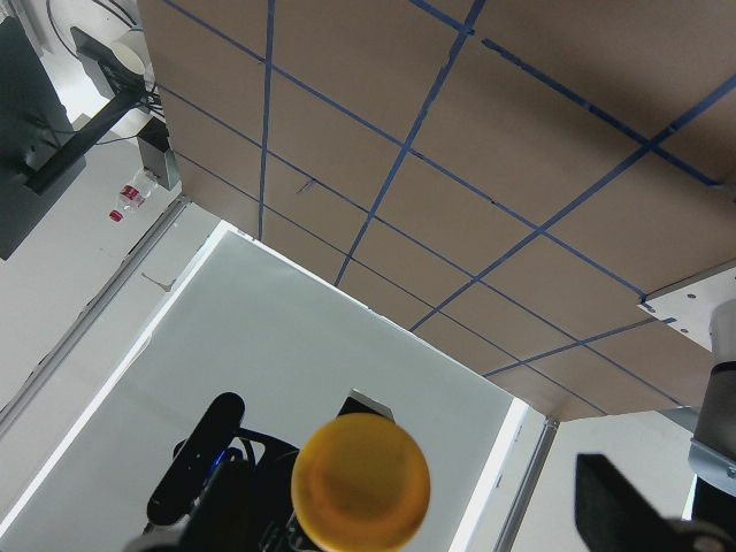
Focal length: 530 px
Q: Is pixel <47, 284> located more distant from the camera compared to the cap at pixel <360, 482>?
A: Yes
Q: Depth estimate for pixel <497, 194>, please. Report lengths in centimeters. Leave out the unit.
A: 78.9
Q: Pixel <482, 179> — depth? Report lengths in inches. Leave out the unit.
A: 30.6
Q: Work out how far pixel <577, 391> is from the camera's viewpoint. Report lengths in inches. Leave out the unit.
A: 49.4
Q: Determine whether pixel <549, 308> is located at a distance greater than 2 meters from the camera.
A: No
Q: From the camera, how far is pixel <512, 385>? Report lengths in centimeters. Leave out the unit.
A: 143.7
